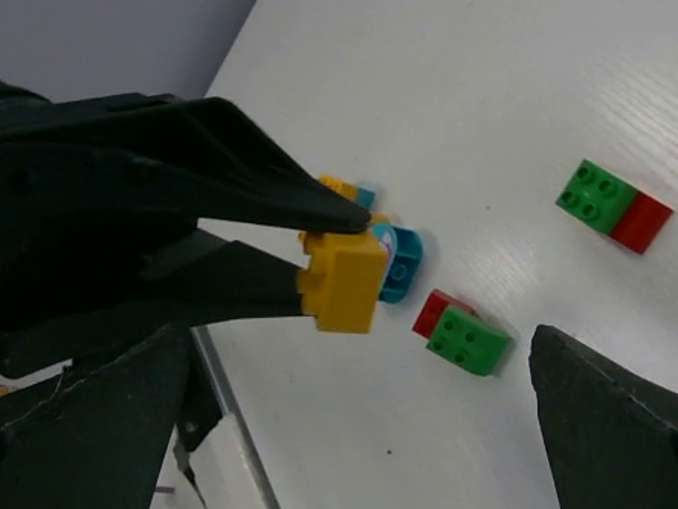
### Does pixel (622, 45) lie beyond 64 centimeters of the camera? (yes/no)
No.

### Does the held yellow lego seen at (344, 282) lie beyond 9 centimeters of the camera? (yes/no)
Yes.

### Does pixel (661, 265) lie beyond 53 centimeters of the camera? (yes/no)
No.

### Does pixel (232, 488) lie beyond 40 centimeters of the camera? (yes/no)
Yes.

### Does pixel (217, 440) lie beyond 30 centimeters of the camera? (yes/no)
Yes.

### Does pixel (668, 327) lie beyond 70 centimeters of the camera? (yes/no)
No.

